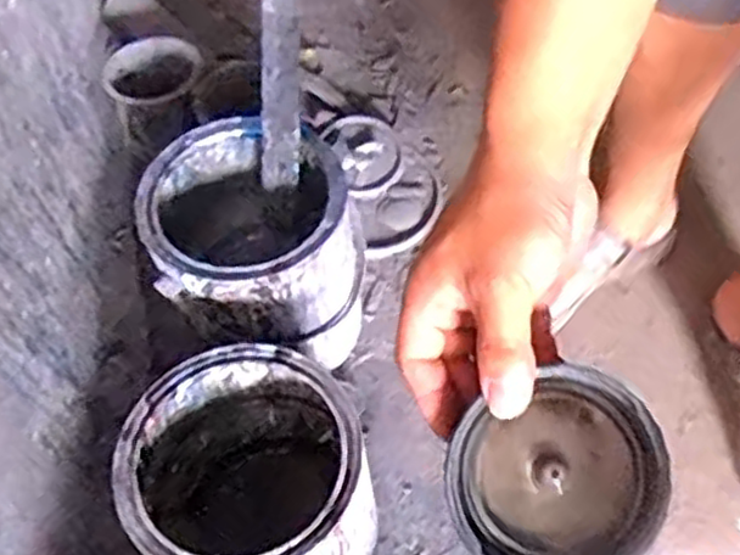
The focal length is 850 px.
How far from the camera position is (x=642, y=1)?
35.2 cm

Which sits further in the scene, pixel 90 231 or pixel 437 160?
pixel 437 160

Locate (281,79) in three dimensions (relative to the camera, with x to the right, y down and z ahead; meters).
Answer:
(-0.070, -0.160, 0.706)

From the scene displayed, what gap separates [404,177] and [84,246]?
1.111 ft

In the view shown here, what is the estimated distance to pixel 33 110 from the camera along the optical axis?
765 mm

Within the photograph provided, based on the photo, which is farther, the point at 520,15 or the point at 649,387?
the point at 649,387

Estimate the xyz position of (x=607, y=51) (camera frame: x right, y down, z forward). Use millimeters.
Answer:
(101, -95, 355)

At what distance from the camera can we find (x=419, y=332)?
15.41 inches

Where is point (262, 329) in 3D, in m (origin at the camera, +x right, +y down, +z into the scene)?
(-0.087, 0.043, 0.708)

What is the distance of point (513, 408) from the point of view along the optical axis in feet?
1.209

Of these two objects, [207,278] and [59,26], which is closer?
[207,278]

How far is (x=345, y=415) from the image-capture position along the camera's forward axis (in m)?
0.606

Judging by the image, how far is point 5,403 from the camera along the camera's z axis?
0.624 m

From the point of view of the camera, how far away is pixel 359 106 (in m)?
1.015

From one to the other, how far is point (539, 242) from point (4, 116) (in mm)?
504

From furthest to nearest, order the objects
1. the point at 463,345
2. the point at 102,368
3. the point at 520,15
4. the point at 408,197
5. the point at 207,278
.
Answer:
the point at 408,197 → the point at 102,368 → the point at 207,278 → the point at 463,345 → the point at 520,15

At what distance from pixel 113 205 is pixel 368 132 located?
289 mm

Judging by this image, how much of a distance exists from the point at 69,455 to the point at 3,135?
0.261m

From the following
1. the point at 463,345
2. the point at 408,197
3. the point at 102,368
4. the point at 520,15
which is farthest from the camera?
the point at 408,197

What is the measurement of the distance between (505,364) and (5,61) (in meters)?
0.532

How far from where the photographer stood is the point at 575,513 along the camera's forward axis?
1.255 ft

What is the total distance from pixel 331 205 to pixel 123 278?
1.059ft

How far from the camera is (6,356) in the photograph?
2.064 feet
